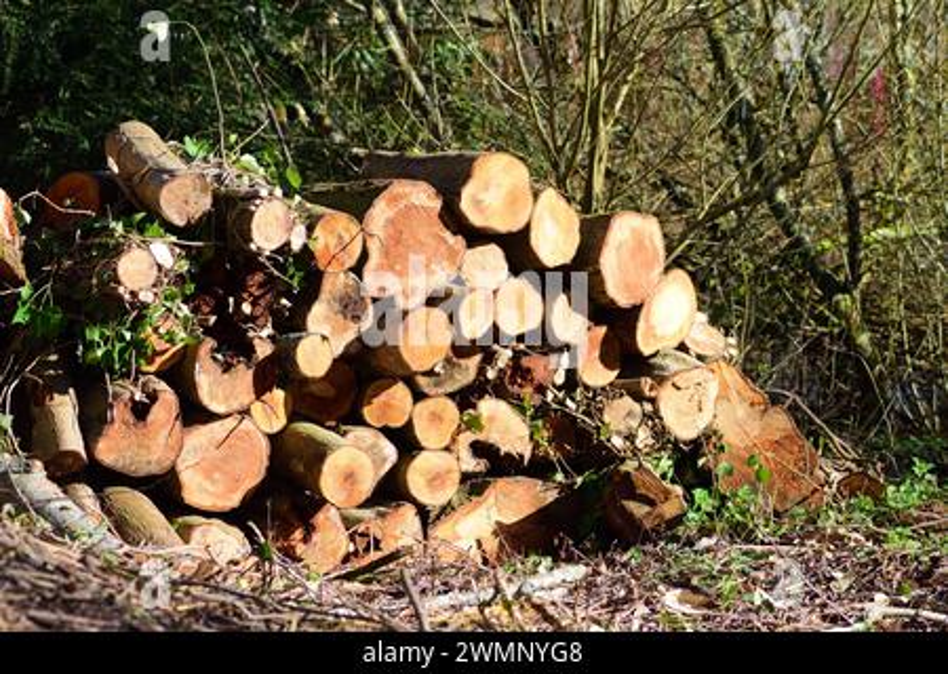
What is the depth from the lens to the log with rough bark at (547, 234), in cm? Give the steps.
Edges: (543, 187), (543, 270)
Actual size across the line of sight: about 28.4 cm
Apparent size = 270 - 187 = 83 px
Focal length: about 1610 px
Distance = focal length * actual size / apparent size = 1610 * 28.4 / 83 = 550.9 cm
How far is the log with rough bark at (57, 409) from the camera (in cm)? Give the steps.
Edges: (43, 361), (63, 477)
Actual size across the line of sight: about 36.1 cm
Apparent size = sqrt((63 - 43)^2 + (477 - 361)^2) = 118 px
Distance = focal length * actual size / apparent size = 1610 * 36.1 / 118 = 492.6 cm
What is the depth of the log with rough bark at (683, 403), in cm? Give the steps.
Edges: (686, 369), (686, 441)
Actual size across the line of sight: about 26.2 cm
Apparent size = 441 - 369 = 72 px
Distance = focal length * actual size / apparent size = 1610 * 26.2 / 72 = 585.9 cm
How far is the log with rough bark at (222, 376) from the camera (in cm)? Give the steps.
Edges: (181, 372), (277, 372)
Actual size across the line of sight: about 30.5 cm
Apparent size = 277 - 181 = 96 px
Distance = focal length * actual size / apparent size = 1610 * 30.5 / 96 = 511.5 cm
